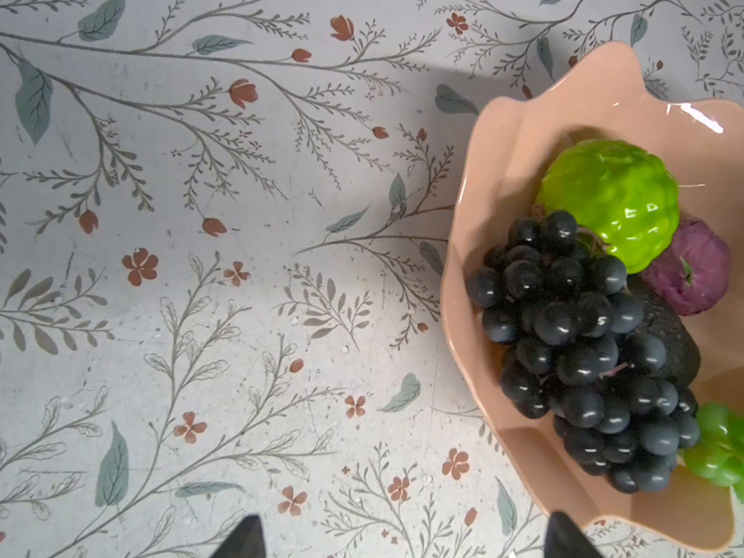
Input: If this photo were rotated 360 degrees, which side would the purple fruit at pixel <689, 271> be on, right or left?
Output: right
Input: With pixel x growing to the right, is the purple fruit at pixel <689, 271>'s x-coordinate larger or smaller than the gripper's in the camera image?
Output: larger
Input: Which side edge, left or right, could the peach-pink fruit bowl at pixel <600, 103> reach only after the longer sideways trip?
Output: left
